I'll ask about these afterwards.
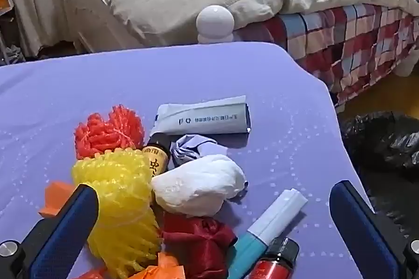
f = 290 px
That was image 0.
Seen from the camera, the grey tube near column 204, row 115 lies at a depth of 25.6 cm.
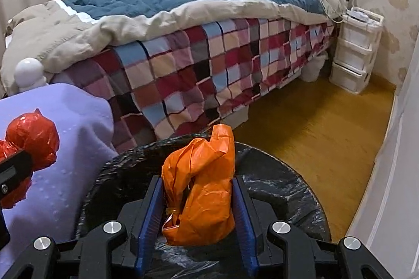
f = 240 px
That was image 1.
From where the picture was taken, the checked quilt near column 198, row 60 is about 66.6 cm away.
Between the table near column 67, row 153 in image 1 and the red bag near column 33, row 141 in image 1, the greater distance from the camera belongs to the table.
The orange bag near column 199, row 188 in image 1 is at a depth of 11.1 cm.
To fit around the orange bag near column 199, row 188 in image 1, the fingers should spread 3.3 cm.
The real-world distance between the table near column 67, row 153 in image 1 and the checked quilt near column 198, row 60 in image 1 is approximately 50.3 cm.
